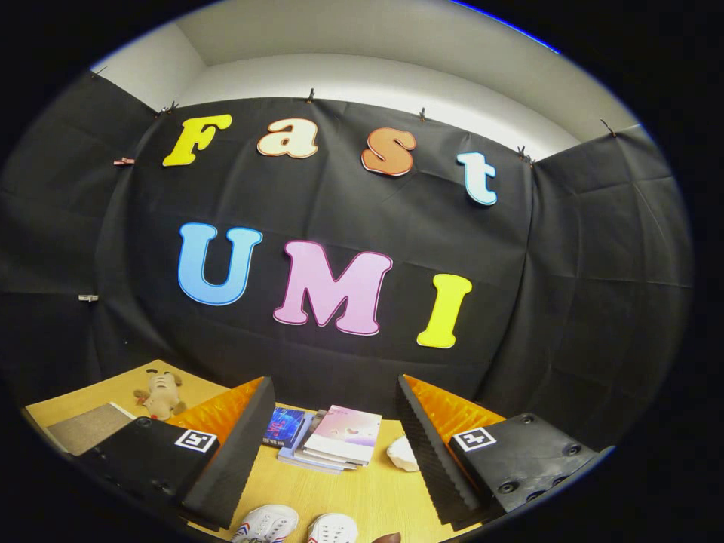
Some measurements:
Q: Which is nearer in depth, the small plush toy located at (161, 394) or the black cloth wall located at (333, 226)?
A: small plush toy
Q: camera to the spot at (375, 369) distance pls
Report lengths in cm. Number only.
A: 80.7
Q: What depth would a depth sensor at the camera report for the spot at (410, 225)? Report lengths in cm. Number only.
A: 85.0
Q: From this vantage point, how far off is the spot at (195, 201)? Report lengths in cm. Number only.
A: 78.7
Q: How far off is the spot at (377, 130) from whoever took this picture? Report lengths in cm. Number only.
A: 86.3
Q: The spot at (500, 227) — depth? Report lengths in cm. Number only.
A: 89.8
Q: Determine whether the spot at (353, 240) is located at a distance greater than 33 centimeters from the camera.
A: Yes.
Q: What is the true 3D distance from the black cloth wall located at (333, 226) to the small plush toy located at (161, 394)? Report lengths in cm. Number only.
A: 83.3
